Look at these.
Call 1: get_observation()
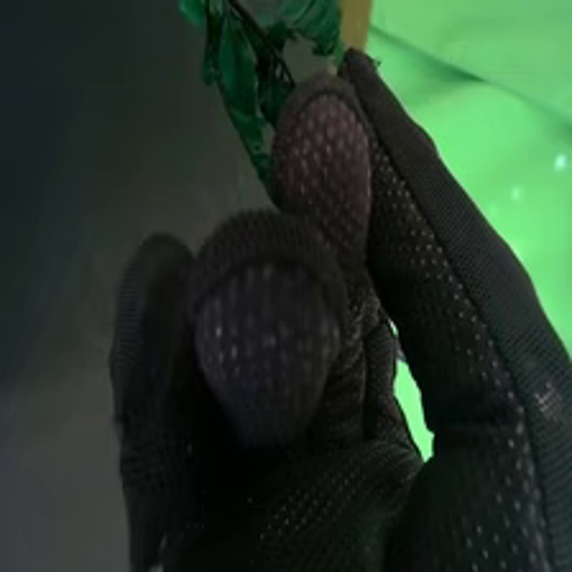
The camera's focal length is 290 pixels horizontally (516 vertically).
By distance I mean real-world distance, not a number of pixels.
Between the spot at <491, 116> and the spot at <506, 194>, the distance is 17.3 cm.
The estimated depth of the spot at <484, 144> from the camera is 104.4 cm.
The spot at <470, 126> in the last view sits 104.7 cm from the camera.
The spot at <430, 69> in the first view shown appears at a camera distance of 108.6 cm.
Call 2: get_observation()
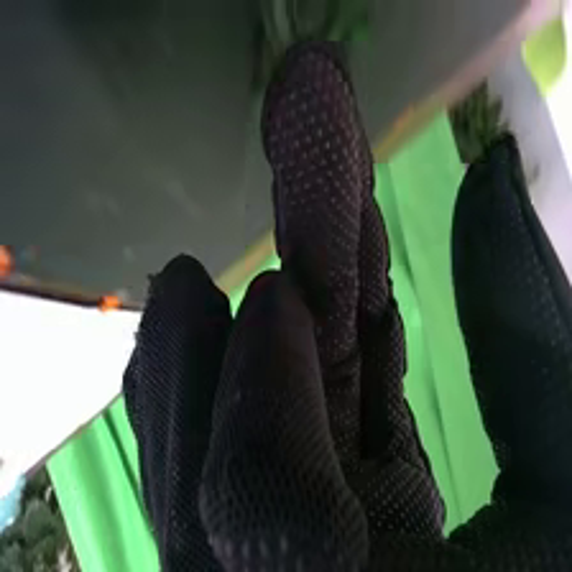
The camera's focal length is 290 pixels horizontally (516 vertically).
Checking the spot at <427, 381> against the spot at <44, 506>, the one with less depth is the spot at <427, 381>.
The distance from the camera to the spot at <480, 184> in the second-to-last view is 107.0 cm.
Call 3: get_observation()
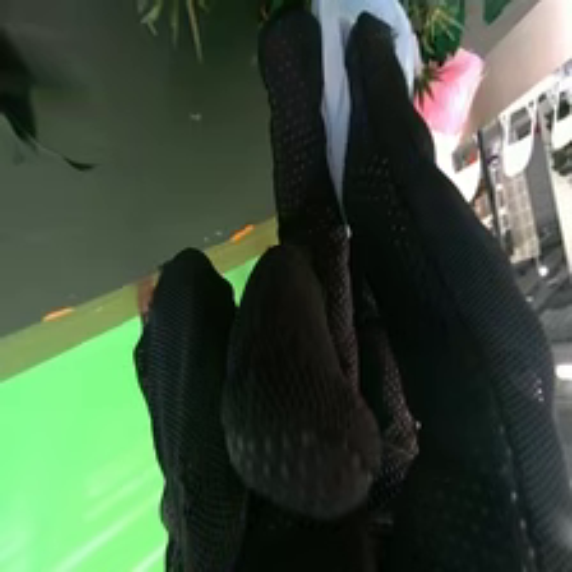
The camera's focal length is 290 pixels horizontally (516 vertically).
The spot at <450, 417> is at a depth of 6.0 cm.
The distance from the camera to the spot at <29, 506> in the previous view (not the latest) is 232.3 cm.
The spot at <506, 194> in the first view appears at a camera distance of 104.5 cm.
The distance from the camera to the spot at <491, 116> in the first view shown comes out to 102.5 cm.
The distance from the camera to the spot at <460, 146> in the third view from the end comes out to 106.8 cm.
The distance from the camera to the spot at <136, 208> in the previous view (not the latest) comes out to 12.4 cm.
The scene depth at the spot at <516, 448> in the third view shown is 5.4 cm.
